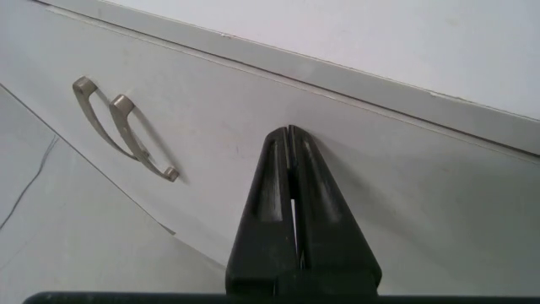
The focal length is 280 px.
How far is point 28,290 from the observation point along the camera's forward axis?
2.972ft

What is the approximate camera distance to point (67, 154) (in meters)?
1.13

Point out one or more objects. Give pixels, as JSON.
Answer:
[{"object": "handles", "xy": [126, 134]}]
